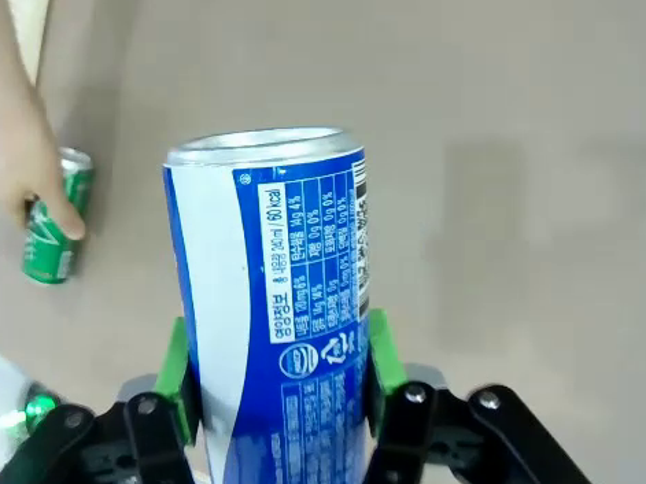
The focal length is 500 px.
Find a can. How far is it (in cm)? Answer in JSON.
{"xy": [266, 204], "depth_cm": 9.5}
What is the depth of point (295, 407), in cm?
10.2
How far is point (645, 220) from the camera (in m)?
0.241
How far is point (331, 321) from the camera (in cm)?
10.1
